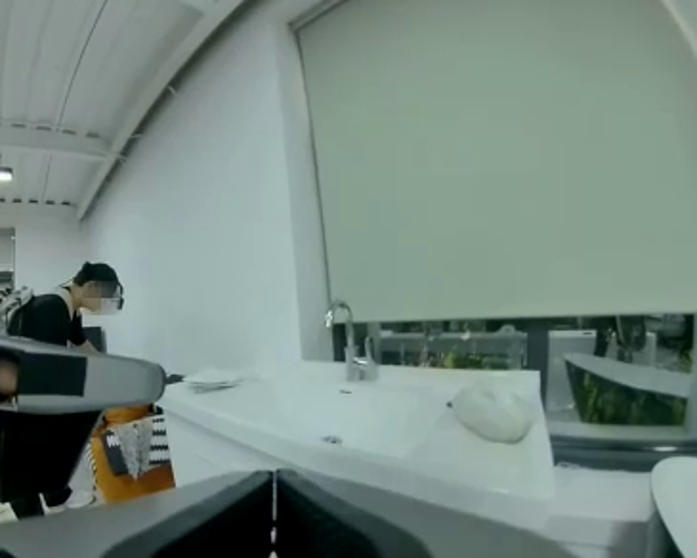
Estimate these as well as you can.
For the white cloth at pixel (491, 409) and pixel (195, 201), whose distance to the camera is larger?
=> pixel (195, 201)
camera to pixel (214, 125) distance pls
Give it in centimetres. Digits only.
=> 140
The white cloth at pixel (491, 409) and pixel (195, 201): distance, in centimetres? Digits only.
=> 164
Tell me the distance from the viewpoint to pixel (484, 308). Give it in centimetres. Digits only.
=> 92
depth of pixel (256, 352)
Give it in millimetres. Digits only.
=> 1180
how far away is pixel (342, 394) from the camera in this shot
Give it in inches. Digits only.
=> 32
